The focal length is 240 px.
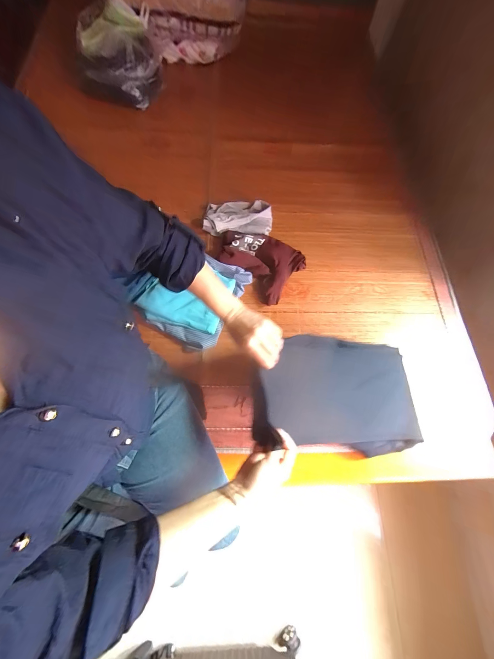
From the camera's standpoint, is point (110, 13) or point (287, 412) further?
point (110, 13)

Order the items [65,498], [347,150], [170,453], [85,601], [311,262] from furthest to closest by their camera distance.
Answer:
[347,150] → [311,262] → [170,453] → [85,601] → [65,498]

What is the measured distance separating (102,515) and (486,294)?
120.8cm

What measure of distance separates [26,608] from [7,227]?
0.960ft

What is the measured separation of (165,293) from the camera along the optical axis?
645mm

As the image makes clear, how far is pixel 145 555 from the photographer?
0.280 m

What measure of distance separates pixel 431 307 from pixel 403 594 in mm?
1452

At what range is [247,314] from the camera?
0.459 metres

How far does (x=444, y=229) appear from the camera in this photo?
1.210 meters

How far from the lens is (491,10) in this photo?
23.26 inches

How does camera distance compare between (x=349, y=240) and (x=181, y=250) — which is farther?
(x=349, y=240)

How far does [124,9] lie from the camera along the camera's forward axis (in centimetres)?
81.2

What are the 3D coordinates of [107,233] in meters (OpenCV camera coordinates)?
(-0.150, -0.103, 0.262)

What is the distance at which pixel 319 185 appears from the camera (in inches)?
33.96

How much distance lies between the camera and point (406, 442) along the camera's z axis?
577mm

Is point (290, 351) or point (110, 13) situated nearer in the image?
point (290, 351)

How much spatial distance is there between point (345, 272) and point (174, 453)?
66.4 centimetres

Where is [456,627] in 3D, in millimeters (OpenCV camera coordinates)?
(881, 1255, 1023)

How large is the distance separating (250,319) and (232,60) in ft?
3.823

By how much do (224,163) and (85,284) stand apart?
87.4 cm

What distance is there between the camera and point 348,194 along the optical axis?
87.0cm

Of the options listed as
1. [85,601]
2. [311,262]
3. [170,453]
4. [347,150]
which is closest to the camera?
[85,601]

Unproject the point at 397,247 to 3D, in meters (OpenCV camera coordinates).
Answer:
(0.485, -0.263, 0.785)
